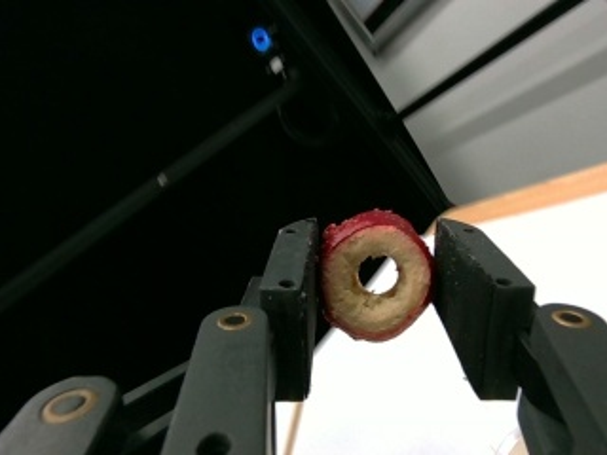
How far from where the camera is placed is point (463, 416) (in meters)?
0.271

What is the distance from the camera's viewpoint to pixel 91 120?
4.055ft

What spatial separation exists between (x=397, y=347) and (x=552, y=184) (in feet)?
0.923

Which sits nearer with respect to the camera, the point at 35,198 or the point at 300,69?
the point at 35,198

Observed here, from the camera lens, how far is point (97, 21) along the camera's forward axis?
1271mm

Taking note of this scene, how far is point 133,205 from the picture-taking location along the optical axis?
4.023 ft

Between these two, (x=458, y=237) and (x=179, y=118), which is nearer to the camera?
(x=458, y=237)

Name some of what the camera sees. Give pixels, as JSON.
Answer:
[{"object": "red fruit ring", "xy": [357, 317]}]

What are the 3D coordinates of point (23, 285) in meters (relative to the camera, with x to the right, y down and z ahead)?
(-0.693, 0.144, 1.088)

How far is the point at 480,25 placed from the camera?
1391 millimetres

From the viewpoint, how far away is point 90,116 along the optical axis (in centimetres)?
123.6

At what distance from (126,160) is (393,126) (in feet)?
3.017

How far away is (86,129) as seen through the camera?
1.227 meters

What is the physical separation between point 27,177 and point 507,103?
5.206 ft

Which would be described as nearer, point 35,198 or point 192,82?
point 35,198

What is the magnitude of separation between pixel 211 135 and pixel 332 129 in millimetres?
481

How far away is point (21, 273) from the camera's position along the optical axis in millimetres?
1124

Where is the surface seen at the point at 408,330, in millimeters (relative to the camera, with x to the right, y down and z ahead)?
(108, 106, 413)
